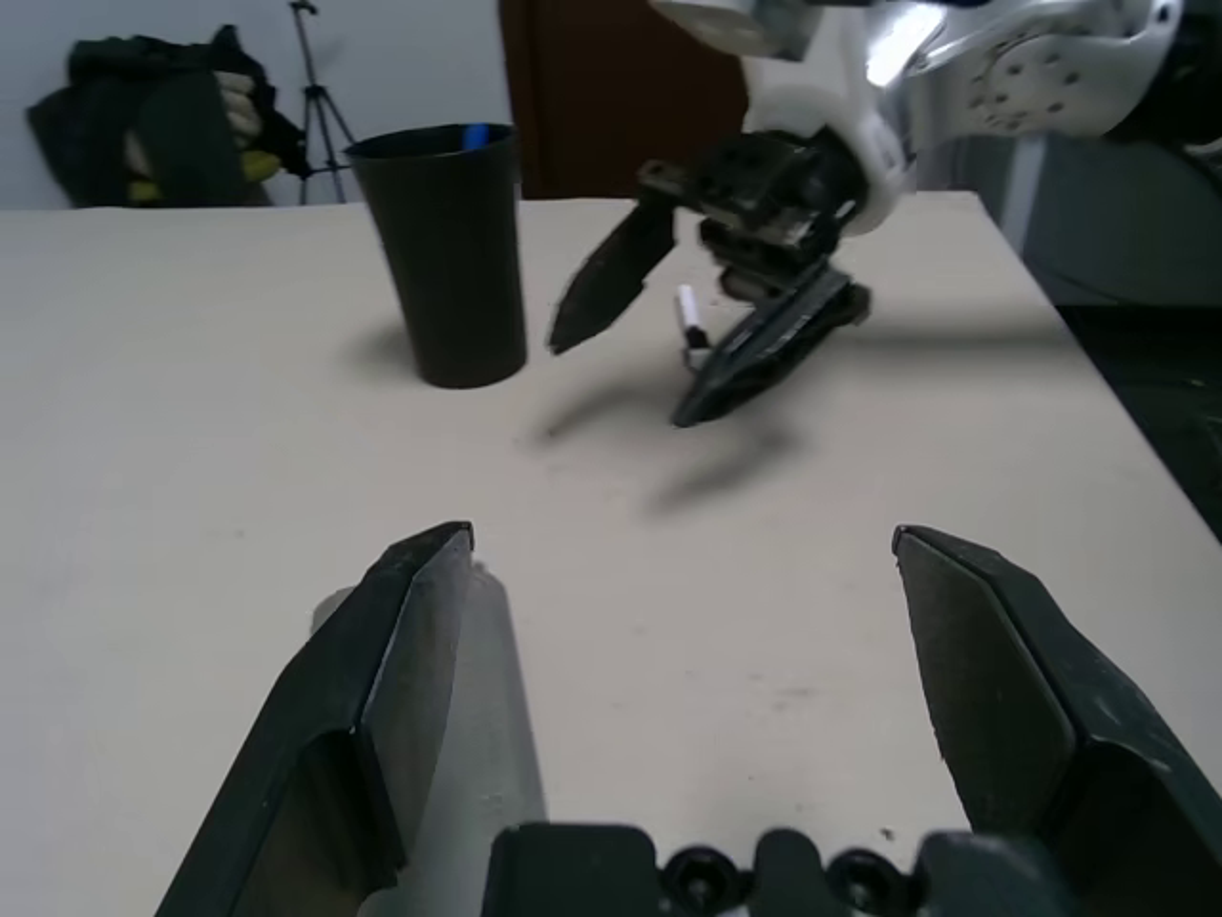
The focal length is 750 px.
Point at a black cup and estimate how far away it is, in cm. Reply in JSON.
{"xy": [443, 199], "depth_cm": 33.1}
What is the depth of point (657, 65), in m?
1.70
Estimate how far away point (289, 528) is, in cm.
30.0
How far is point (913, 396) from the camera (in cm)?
34.9
